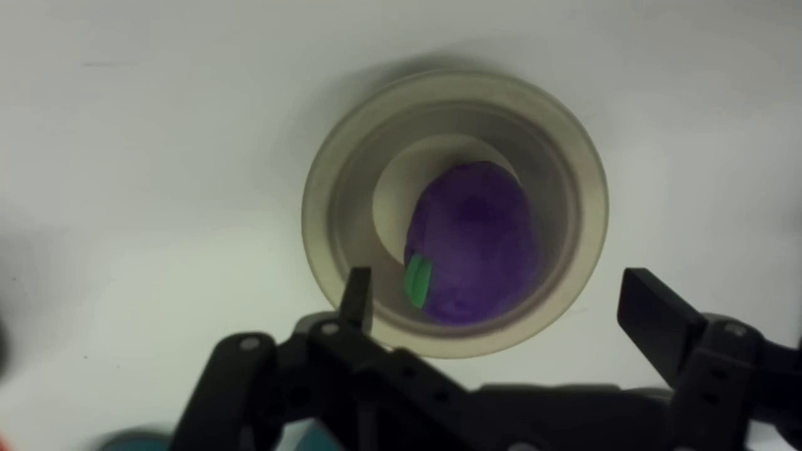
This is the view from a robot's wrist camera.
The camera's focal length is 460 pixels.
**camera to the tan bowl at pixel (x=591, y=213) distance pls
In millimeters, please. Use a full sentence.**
From the viewpoint of this photo, the tan bowl at pixel (x=591, y=213) is 242 mm away.

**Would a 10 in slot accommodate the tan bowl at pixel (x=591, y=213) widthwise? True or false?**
True

